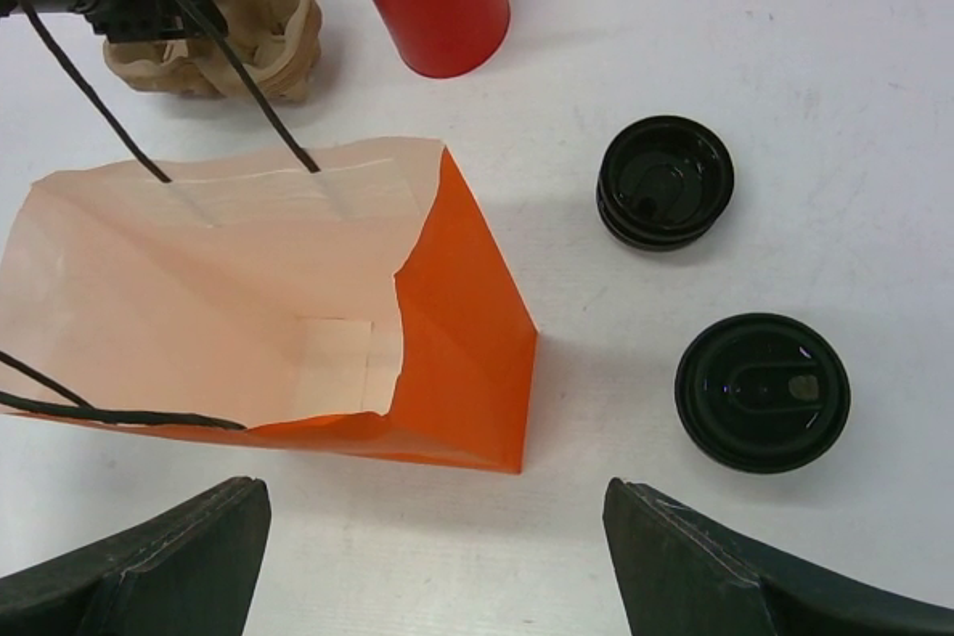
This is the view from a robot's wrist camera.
In the left-right direction, the orange paper bag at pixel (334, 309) is displaced from the claw by 7.7cm left.
Along the tool axis, the orange paper bag sits beyond the tool tip by 28.3cm.
